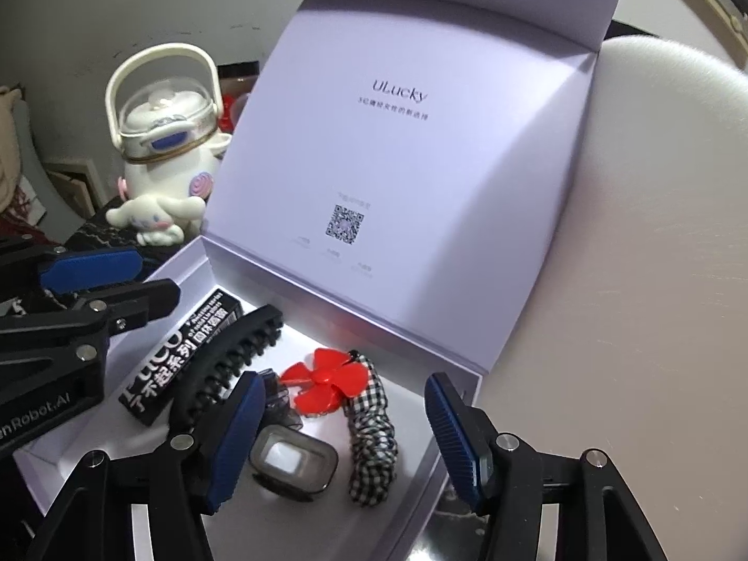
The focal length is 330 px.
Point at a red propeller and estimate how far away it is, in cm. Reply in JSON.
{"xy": [324, 379], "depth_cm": 18.8}
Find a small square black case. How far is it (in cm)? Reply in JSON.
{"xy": [293, 461], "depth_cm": 14.4}
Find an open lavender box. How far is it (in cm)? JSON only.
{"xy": [419, 283], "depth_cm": 17.5}
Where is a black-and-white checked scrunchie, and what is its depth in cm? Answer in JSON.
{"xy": [372, 437], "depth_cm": 16.5}
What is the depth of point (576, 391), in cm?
11.0
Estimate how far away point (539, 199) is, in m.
0.145
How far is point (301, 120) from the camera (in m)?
0.189
